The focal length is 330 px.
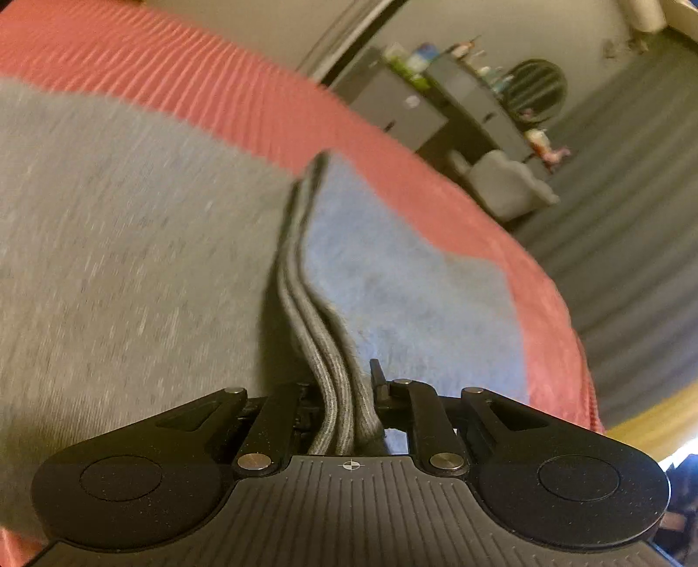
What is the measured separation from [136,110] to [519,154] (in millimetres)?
1763

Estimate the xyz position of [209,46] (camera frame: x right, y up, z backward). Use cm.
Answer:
(-16.2, 27.4, -26.9)

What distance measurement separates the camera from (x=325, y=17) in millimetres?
1227

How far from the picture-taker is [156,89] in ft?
0.588

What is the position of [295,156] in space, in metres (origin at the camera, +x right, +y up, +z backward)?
(-0.047, 0.110, -0.255)

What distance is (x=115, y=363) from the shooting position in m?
0.092

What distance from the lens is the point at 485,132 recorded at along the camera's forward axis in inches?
53.84

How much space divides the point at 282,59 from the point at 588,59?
184.5 cm

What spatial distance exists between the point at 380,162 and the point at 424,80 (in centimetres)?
133.0

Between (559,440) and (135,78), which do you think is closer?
(559,440)

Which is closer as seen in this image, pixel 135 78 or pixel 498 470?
pixel 498 470

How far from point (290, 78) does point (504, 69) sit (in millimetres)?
1673

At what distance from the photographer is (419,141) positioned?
1.399 metres

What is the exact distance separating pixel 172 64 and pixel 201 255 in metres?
0.214

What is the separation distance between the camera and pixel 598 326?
120.8 centimetres

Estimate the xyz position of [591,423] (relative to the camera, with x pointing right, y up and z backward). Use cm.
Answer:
(49.9, -28.4, -50.1)

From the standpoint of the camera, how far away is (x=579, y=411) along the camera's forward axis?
455 millimetres

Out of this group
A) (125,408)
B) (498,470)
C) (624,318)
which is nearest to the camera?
(498,470)

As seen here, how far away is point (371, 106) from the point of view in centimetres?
123.1

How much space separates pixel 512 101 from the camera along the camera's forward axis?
151.0 cm

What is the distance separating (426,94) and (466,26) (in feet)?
1.751

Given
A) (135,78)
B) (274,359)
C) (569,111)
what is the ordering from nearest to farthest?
(274,359), (135,78), (569,111)

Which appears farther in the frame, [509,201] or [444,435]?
[509,201]
